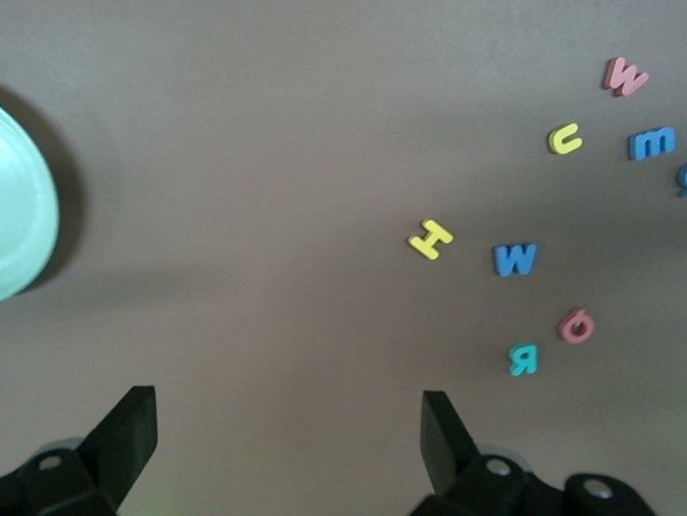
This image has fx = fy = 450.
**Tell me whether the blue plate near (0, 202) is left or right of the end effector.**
left

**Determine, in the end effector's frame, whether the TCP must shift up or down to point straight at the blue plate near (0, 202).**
up

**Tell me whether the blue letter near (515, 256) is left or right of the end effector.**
right

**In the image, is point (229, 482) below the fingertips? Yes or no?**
Yes

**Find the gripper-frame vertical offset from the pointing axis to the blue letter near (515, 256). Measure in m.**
0.023 up

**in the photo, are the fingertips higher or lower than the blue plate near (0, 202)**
Lower

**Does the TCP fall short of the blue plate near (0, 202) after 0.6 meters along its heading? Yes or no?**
No

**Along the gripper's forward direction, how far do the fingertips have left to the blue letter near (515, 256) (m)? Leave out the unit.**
0.278

